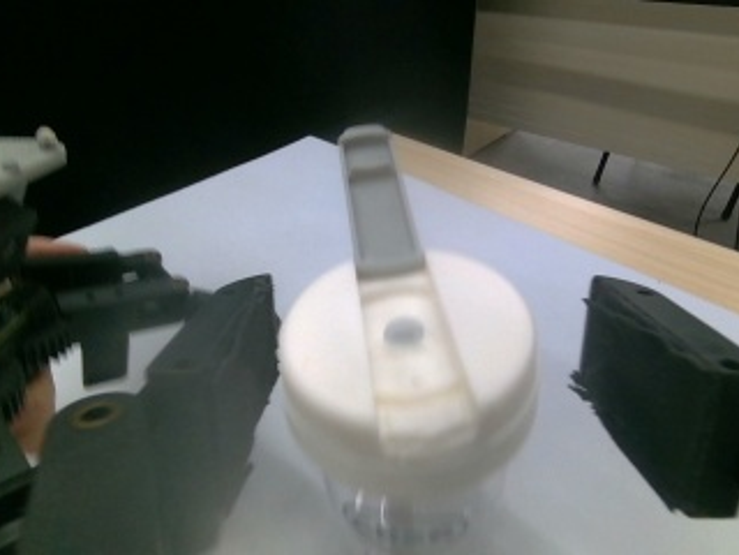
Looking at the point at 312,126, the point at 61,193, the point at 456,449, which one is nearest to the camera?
the point at 456,449

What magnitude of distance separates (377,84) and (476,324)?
1049 millimetres

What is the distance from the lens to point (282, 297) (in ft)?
1.158

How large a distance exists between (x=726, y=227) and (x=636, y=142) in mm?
425

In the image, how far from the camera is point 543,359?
28.6 centimetres

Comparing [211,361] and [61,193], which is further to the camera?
[61,193]

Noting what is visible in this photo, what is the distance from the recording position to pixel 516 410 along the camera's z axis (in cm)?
13.5

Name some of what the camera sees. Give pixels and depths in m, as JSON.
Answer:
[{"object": "white lid", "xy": [405, 348], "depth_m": 0.142}]

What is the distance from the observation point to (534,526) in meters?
0.214

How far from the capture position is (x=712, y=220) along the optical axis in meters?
1.500

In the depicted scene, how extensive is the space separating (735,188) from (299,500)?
178.8cm

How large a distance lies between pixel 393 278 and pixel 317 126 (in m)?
0.907

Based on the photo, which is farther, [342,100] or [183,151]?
[342,100]

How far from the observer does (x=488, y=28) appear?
56.98 inches

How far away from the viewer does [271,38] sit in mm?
859

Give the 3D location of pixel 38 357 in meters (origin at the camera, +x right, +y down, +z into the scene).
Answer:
(-0.111, 0.027, 0.171)

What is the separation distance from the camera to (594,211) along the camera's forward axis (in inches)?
17.47

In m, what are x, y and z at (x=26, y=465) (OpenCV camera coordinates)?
(-0.089, 0.049, 0.132)
